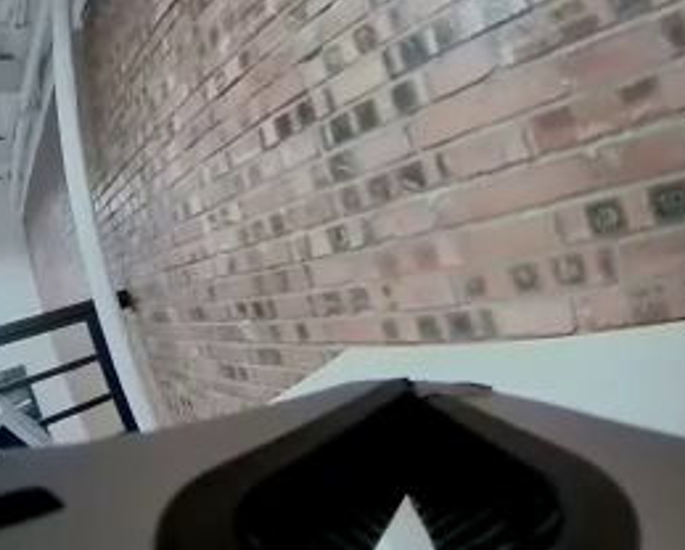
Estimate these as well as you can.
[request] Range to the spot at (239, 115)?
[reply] 0.853 m
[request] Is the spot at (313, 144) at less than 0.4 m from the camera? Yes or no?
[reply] no
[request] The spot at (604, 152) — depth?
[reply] 0.389 m
